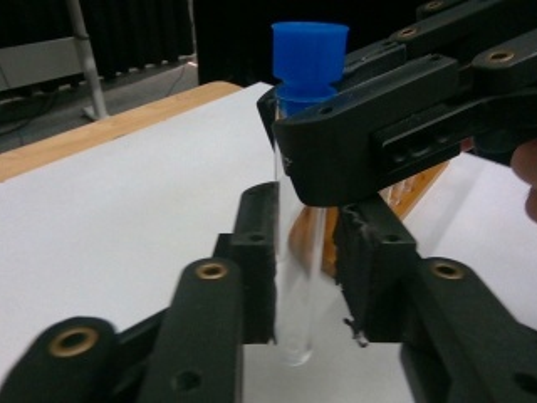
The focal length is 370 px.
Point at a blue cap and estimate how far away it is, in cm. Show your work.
Location: (309, 42)
Edge pixels: (310, 22), (310, 103)
Size in the image = 103 - 22 = 81 px
Physical size ~ 1.6 cm
Distance from the camera = focal length * physical size / size in the image = 370 * 1.6 / 81 = 7.3 cm
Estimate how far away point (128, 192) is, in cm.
36.2
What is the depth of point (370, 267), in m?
0.075
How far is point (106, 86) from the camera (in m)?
2.174
